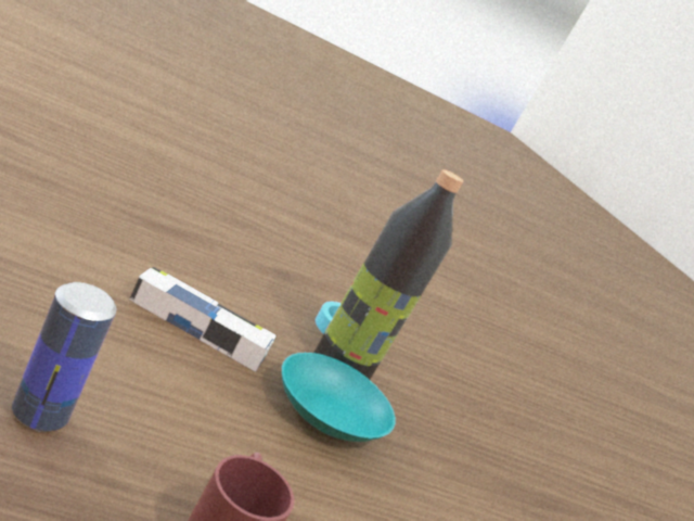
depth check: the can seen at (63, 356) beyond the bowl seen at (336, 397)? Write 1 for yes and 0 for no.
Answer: 0
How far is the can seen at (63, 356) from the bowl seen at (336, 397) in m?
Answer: 0.416 metres
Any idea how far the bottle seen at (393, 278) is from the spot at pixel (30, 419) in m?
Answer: 0.468 metres
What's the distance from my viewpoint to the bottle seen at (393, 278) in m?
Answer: 0.944 metres
